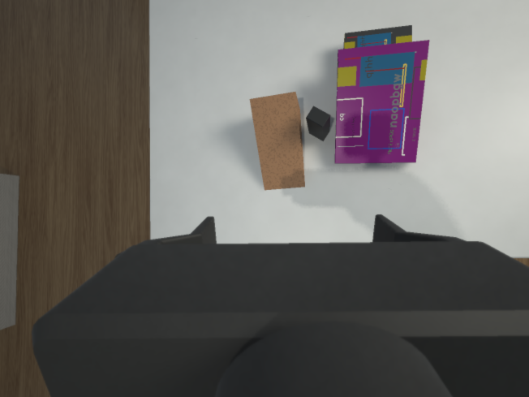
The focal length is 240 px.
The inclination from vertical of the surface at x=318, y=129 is 0°.
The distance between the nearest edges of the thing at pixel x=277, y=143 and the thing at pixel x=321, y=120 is 11 mm.
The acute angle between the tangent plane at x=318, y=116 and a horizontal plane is 0°.
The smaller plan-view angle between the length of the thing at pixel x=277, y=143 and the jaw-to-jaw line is 87°.
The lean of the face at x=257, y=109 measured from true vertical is 65°.
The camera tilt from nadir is 15°.
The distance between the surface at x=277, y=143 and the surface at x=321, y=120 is 70 mm.
